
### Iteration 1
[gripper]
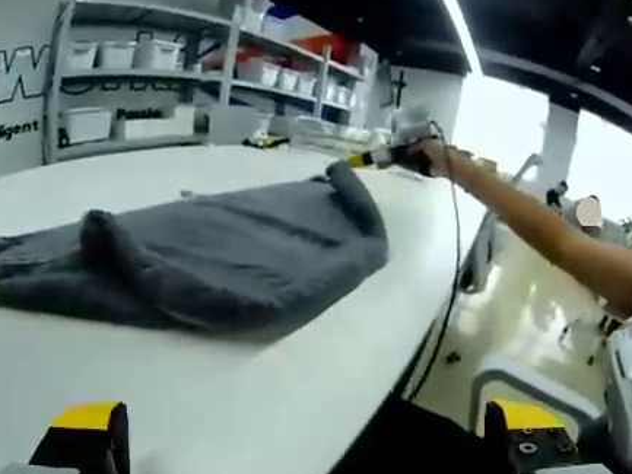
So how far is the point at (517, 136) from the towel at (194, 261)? 610 centimetres
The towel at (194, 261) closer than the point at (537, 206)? yes
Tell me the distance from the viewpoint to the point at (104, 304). 19 centimetres
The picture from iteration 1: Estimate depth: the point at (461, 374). 132 centimetres

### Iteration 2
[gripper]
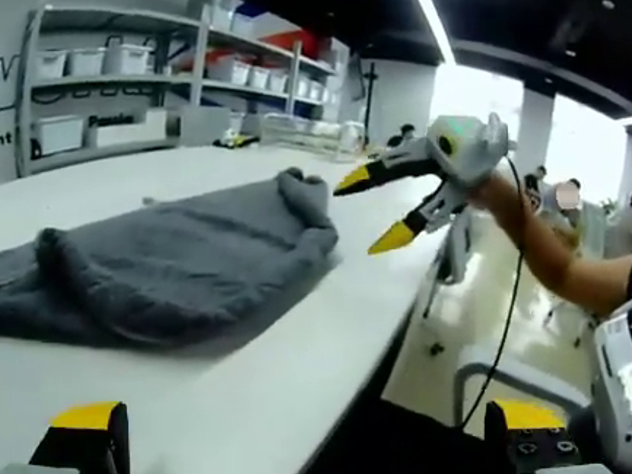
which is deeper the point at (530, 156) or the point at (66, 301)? the point at (530, 156)
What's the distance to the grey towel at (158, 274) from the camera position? 26 centimetres
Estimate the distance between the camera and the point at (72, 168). 82 centimetres

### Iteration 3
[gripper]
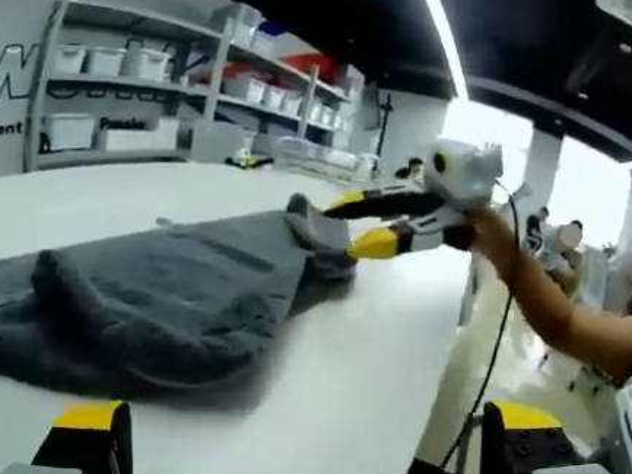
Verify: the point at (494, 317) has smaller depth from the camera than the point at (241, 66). yes
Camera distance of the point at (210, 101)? 242 centimetres
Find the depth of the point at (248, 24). 250 centimetres

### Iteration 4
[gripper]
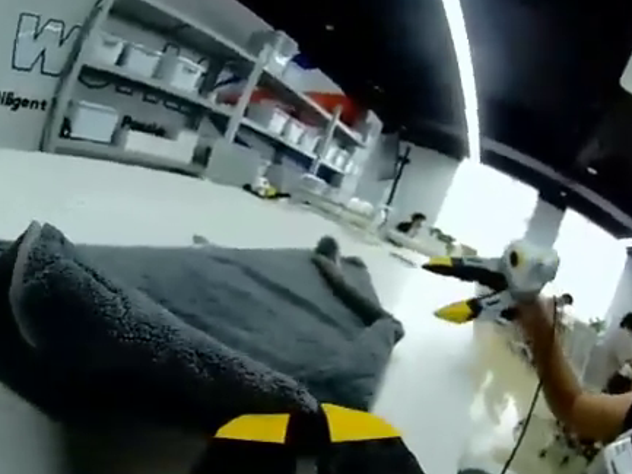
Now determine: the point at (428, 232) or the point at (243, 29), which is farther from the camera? the point at (428, 232)

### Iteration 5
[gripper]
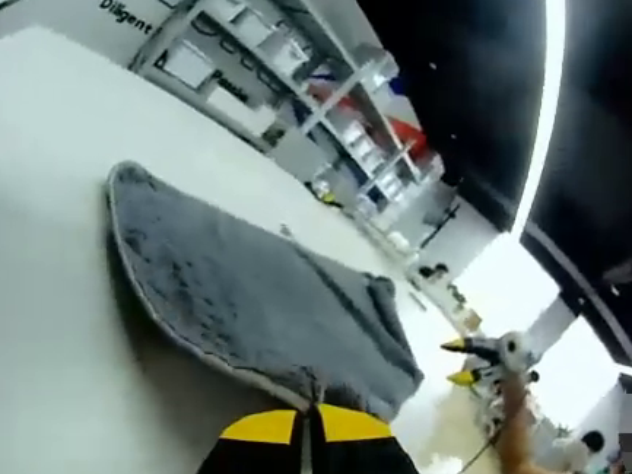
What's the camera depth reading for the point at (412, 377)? 42 centimetres

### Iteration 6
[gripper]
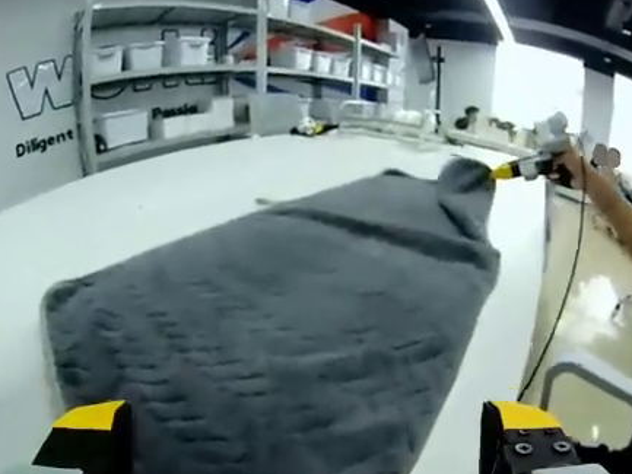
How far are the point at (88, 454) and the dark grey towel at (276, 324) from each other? 18 centimetres
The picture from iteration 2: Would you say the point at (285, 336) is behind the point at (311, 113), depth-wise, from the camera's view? no
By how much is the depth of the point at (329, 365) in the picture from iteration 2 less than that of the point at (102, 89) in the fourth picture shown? 174 centimetres
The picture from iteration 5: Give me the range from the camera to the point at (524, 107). 255 centimetres
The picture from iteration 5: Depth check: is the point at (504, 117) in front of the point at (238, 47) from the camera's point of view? no
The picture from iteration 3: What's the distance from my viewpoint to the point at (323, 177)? 137 centimetres
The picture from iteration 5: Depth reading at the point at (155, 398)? 13 centimetres
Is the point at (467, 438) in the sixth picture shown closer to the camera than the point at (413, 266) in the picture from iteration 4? yes
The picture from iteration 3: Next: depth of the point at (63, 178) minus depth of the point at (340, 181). -65 centimetres
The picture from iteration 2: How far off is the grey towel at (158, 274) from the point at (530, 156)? 614 centimetres
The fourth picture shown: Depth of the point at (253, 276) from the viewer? 39 centimetres
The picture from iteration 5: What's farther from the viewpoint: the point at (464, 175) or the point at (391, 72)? the point at (464, 175)
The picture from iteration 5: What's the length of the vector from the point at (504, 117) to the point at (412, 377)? 370 centimetres
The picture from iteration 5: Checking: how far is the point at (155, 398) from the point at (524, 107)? 368 centimetres
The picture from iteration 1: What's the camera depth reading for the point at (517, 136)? 462 centimetres
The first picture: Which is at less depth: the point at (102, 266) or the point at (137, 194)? the point at (102, 266)
